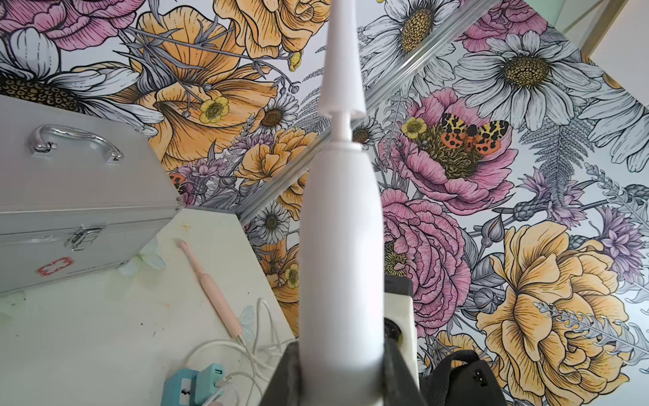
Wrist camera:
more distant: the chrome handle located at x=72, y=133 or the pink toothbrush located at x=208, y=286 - the pink toothbrush
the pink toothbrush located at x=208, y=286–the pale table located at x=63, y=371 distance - 26.5cm
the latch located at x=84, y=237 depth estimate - 38.8cm
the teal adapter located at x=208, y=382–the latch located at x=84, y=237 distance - 24.8cm
